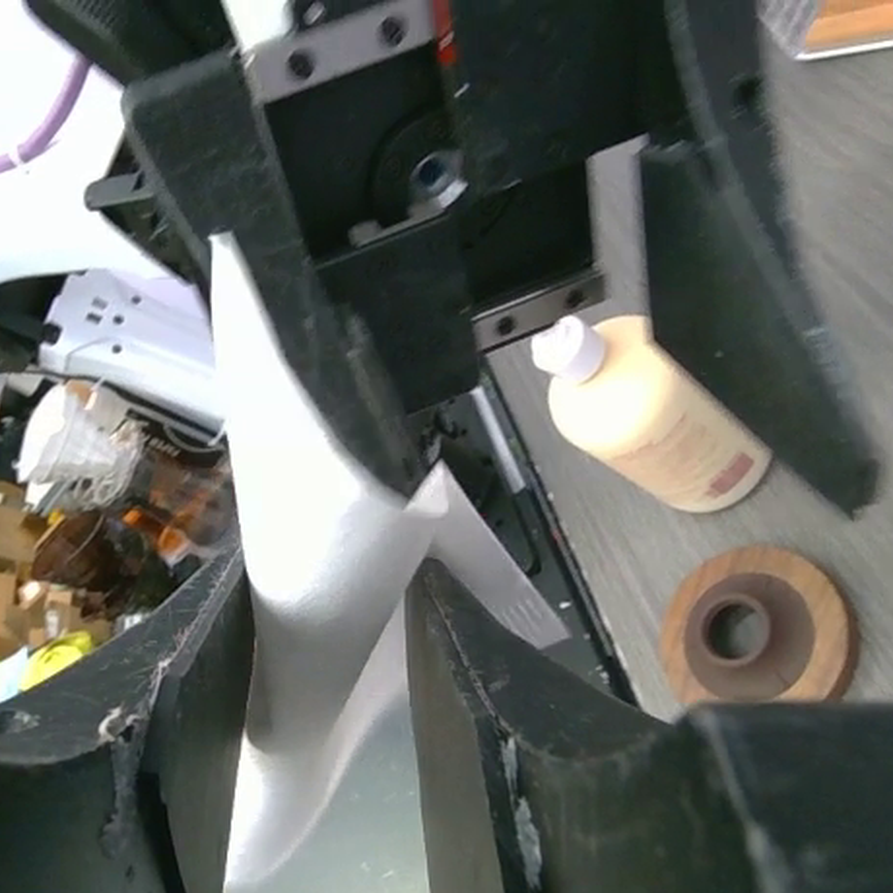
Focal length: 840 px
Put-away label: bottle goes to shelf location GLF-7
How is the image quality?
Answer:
The photo is somewhat soft and grainy, with overexposed white areas at the upper left.
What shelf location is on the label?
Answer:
GLF-7
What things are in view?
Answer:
Black grippers, white sheet, capped bottle, round wooden piece, background clutter
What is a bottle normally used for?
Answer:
Holding liquid
